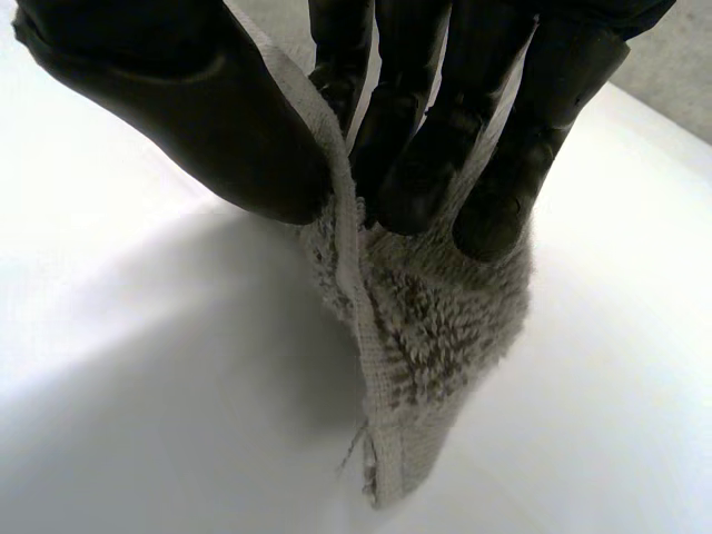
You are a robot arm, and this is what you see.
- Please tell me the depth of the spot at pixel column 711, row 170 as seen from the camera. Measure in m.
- 0.395 m
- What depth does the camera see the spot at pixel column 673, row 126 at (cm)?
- 47.1 cm
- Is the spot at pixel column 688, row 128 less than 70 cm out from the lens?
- yep
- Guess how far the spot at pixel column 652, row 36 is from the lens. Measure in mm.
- 471 mm
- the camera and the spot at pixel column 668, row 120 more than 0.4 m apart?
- yep
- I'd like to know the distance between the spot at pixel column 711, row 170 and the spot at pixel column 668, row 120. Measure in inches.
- 4.7 in
